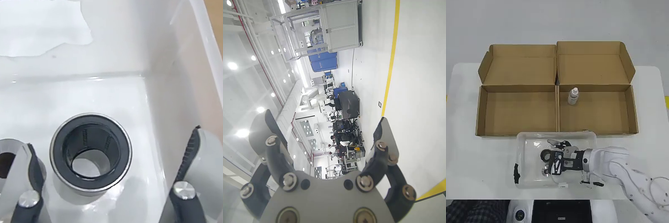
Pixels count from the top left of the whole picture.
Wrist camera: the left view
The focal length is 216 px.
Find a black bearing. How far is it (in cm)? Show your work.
Position in the image: (63, 152)
Edges: (55, 133), (125, 173)
Apparent span = √((125 - 55)² + (173 - 133)²) = 81 px
Actual span ≈ 5.2 cm
Depth = focal length · actual span / apparent span = 216 · 5.2 / 81 = 13.9 cm
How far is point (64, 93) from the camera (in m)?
0.22
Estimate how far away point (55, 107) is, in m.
0.21
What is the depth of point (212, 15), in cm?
26.7
